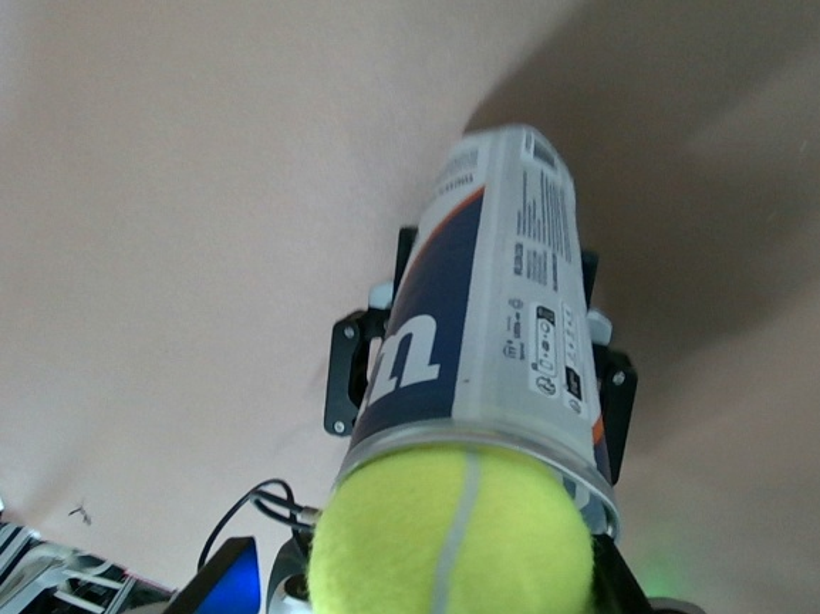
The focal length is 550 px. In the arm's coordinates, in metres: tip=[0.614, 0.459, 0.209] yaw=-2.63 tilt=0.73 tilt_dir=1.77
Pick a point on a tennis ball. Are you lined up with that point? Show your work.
Tennis ball: pixel (452, 555)
Going straight down, the gripper lands at: (533, 192)
Gap right in the image ≈ 0.015 m (as if seen from straight overhead; perspective puts the point's pixel left of the landing spot)
Gap up in the image ≈ 0.045 m (as if seen from straight overhead; perspective puts the point's pixel below the landing spot)
Image right, in the arm's axes = (cos(yaw), sin(yaw)) = (cos(-2.63), sin(-2.63)) = (-0.872, -0.490)
Image up, in the arm's axes = (-sin(yaw), cos(yaw)) = (0.490, -0.872)
Move = gap right * image right + gap up * image up = 0.015 * (-0.872, -0.490) + 0.045 * (0.490, -0.872) = (0.009, -0.047) m
New position = tip + move = (0.614, 0.459) + (0.009, -0.047) = (0.623, 0.412) m
Length of the move = sqrt(0.009^2 + (-0.047)^2) = 0.048 m
Lined up (within 0.02 m)? 0.048 >= 0.02, so no
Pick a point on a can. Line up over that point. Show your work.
Can: pixel (485, 363)
Going straight down, the gripper lands at: (533, 192)
Gap right in the image ≈ 0.010 m (as if seen from straight overhead; perspective puts the point's pixel left of the landing spot)
Gap up in the image ≈ 0.046 m (as if seen from straight overhead; perspective puts the point's pixel below the landing spot)
Image right, in the arm's axes = (cos(yaw), sin(yaw)) = (cos(-2.63), sin(-2.63)) = (-0.872, -0.490)
Image up, in the arm's axes = (-sin(yaw), cos(yaw)) = (0.490, -0.872)
Move = gap right * image right + gap up * image up = 0.010 * (-0.872, -0.490) + 0.046 * (0.490, -0.872) = (0.014, -0.045) m
New position = tip + move = (0.614, 0.459) + (0.014, -0.045) = (0.628, 0.414) m
Length of the move = sqrt(0.014^2 + (-0.045)^2) = 0.047 m
Lined up to begin with (within 0.02 m)? 0.047 >= 0.02, so no
